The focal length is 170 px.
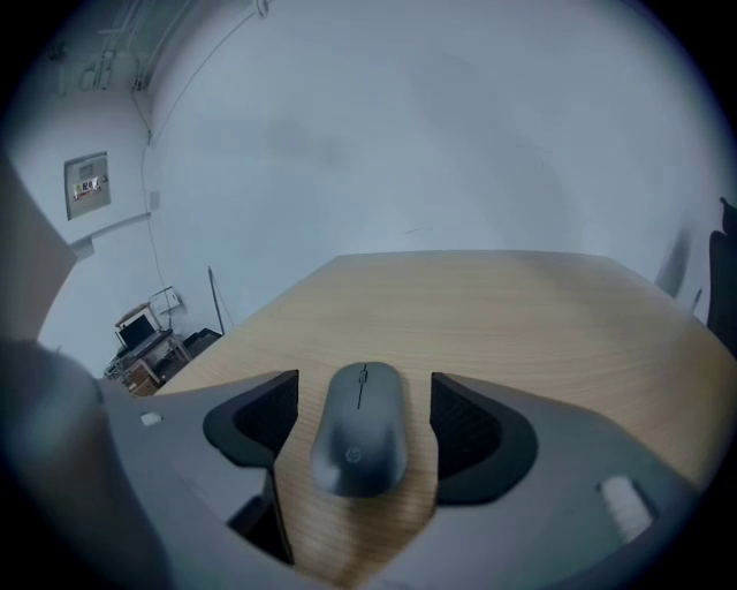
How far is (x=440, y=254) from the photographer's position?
18.53 inches

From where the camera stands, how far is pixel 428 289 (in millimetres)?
303

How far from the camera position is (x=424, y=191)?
1.467 feet

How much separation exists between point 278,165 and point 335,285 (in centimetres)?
54.0

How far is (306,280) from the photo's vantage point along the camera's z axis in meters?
0.431

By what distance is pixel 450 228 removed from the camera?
0.470 metres

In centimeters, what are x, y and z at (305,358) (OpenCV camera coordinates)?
(-7.3, 8.3, 19.5)

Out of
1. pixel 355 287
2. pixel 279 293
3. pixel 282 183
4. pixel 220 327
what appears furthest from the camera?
pixel 220 327

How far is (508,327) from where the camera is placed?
18.5 centimetres

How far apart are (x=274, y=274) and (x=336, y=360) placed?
71.3 centimetres

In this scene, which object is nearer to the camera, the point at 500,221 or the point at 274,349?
the point at 274,349

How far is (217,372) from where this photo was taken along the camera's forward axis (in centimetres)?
17.6

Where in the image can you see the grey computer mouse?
(363, 428)

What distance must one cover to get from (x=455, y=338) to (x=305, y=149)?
0.676 meters

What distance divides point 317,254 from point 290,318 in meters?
0.412

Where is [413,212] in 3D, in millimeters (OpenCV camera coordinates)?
(140, -228, 482)

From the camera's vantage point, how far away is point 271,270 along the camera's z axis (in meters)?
0.755

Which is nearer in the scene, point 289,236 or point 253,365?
point 253,365
